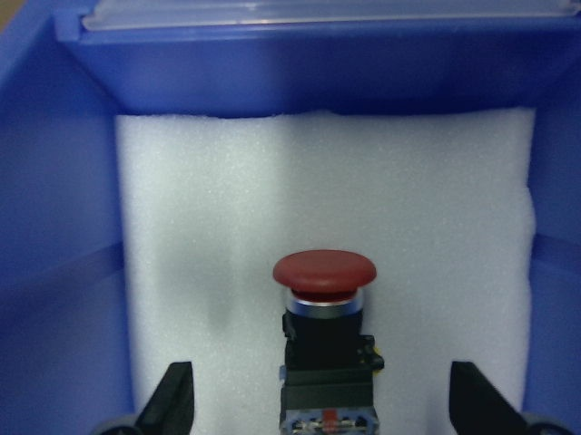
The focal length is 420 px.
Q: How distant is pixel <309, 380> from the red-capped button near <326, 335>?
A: 18 mm
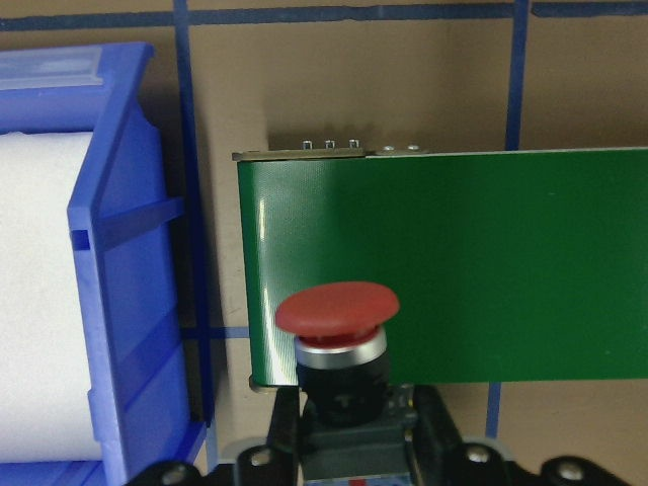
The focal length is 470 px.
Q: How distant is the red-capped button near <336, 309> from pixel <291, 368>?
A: 188 mm
